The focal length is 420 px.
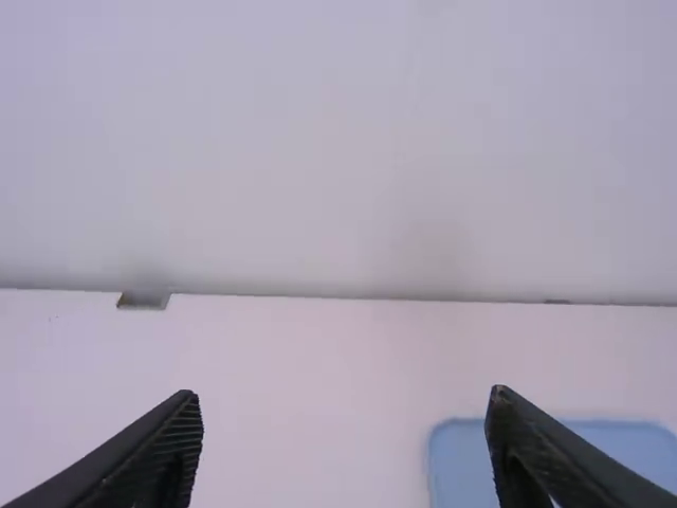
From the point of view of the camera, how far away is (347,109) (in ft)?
1.380

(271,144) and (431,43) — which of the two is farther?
(271,144)

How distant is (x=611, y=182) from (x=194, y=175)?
18.82 inches

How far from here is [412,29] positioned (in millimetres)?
374

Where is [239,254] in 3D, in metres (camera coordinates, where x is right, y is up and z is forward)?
(-0.132, 0.006, 0.547)

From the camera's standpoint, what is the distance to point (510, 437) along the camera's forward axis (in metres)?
0.081

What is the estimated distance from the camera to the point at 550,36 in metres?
0.377

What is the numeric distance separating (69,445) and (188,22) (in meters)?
0.419

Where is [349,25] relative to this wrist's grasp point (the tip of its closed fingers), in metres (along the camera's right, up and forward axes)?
(0.008, 0.245, 0.277)

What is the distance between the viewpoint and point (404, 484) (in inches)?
15.40

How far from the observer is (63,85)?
0.408 m

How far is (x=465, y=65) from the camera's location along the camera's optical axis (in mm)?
392

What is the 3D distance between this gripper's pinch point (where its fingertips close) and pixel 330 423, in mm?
367

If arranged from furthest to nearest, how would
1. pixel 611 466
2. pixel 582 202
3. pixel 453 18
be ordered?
pixel 582 202
pixel 453 18
pixel 611 466

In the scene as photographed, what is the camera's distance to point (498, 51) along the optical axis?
1.263ft

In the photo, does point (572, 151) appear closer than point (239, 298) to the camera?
Yes

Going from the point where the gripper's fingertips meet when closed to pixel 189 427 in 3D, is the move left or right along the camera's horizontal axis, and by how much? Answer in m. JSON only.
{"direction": "left", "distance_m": 0.033}

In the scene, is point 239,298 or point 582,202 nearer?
point 582,202

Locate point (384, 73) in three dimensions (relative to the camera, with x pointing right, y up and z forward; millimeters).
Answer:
(43, 179, 398)

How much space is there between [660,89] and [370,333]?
0.402 metres

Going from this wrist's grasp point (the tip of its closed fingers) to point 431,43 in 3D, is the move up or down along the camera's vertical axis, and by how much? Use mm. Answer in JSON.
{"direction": "up", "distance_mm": 234}

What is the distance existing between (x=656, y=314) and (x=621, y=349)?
0.341 ft

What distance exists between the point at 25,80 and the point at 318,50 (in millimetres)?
292

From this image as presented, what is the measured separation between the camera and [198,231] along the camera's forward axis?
0.524m

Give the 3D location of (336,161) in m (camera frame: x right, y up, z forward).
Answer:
(-0.003, 0.108, 0.458)

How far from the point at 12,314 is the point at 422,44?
58.1 centimetres

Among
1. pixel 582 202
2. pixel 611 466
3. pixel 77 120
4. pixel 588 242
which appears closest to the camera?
pixel 611 466
